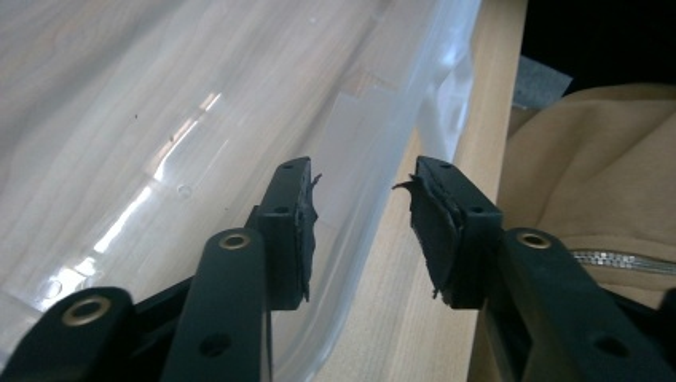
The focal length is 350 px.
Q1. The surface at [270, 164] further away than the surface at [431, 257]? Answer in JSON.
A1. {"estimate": true}

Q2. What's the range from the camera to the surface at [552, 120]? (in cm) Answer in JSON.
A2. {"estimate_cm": 28.1}

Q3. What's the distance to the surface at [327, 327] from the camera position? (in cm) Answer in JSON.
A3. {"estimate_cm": 16.7}

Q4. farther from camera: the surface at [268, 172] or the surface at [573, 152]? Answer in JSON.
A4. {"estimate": "surface at [573, 152]"}

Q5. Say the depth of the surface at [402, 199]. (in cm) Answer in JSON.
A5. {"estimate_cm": 21.0}

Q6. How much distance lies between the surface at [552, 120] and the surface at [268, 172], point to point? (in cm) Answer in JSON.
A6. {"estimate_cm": 23.6}

